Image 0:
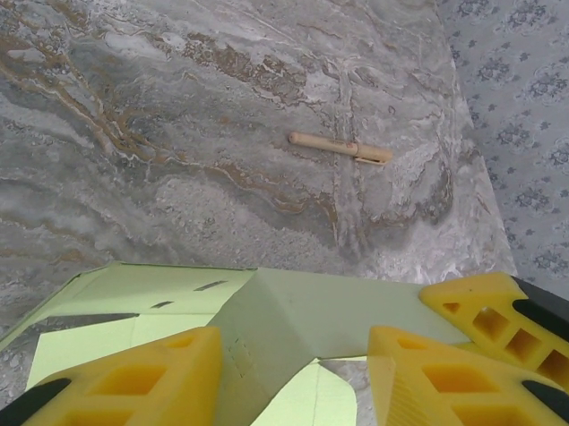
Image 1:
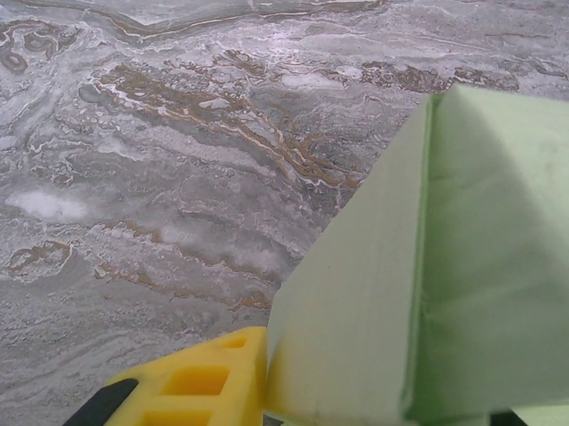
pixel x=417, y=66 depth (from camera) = 24.5 centimeters.
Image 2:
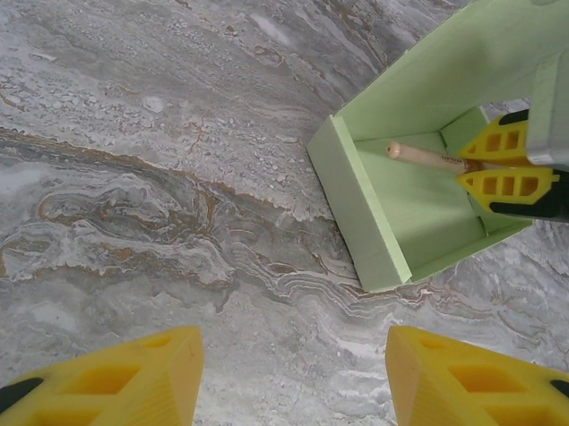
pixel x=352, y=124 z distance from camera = 21.5 centimeters.
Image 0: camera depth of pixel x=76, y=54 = 21.2 centimeters.
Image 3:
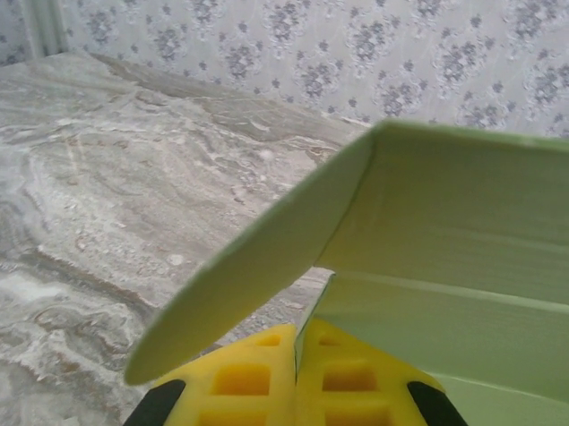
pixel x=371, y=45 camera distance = 45.7 centimeters.
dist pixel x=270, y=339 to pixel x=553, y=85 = 51.8 centimeters.
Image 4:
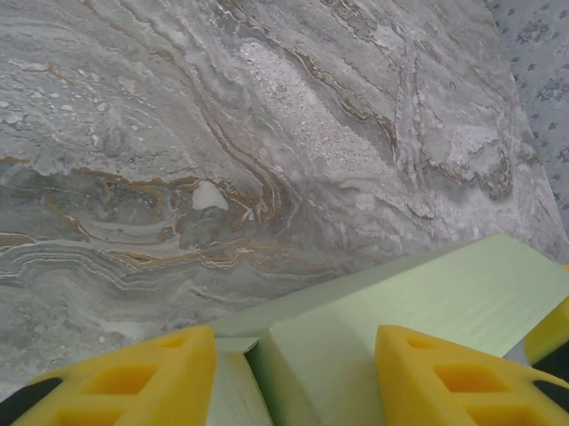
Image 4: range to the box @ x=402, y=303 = 11.4 centimeters.
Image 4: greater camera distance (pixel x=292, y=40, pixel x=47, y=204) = Pixel x=292, y=40.
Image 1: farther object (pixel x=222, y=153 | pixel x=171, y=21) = Pixel x=171, y=21.
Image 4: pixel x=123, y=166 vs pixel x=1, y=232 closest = Pixel x=1, y=232.
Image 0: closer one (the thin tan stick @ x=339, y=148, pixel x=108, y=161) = Pixel x=108, y=161.
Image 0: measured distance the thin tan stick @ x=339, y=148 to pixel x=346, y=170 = 2.7 centimeters.
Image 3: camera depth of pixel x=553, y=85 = 42.7 centimeters.
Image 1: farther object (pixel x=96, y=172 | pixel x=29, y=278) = Pixel x=96, y=172.
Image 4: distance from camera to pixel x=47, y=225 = 15.6 centimeters.
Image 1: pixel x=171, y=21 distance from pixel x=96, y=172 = 12.9 centimeters.
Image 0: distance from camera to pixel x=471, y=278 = 15.2 centimeters.
